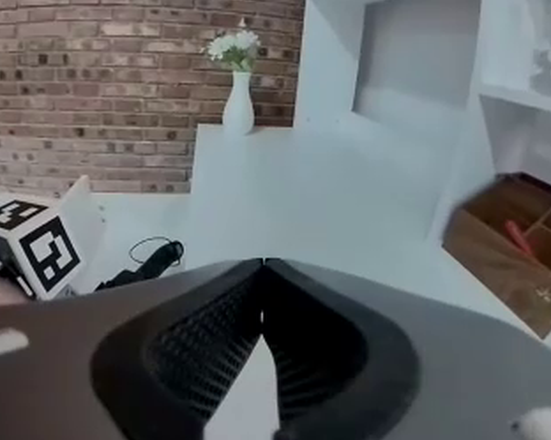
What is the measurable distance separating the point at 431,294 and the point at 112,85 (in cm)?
107.8

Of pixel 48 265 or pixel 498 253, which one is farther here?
pixel 498 253

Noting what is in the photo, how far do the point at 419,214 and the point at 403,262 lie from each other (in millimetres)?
157

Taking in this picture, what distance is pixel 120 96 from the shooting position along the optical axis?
2.702 feet

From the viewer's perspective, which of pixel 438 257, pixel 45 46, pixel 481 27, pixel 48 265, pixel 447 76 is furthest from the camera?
pixel 45 46

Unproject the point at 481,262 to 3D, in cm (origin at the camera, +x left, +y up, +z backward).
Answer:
(-25.6, -7.0, -30.6)

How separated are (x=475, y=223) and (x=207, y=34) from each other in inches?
37.46

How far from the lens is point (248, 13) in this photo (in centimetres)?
75.6

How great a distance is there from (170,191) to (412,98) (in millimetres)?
985

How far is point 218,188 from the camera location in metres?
0.505

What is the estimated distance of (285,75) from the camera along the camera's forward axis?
36.54 inches

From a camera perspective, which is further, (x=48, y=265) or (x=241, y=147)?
(x=241, y=147)

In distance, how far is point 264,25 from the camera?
0.796m

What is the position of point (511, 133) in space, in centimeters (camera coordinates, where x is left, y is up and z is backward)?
(-35.5, 10.1, -31.2)

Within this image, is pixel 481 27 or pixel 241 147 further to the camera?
pixel 241 147

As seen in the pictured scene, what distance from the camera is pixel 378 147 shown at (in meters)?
0.818

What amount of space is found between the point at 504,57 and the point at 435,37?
0.424 metres

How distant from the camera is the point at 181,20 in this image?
2.356 feet

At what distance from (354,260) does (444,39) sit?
0.618 metres

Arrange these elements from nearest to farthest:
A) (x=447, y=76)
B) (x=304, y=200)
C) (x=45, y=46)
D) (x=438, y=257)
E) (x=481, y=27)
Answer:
(x=481, y=27) → (x=438, y=257) → (x=304, y=200) → (x=447, y=76) → (x=45, y=46)

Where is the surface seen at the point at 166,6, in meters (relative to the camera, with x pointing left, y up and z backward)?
(0.388, 0.708, -0.676)

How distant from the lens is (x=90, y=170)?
0.960 metres

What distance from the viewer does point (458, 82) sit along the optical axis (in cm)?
52.8
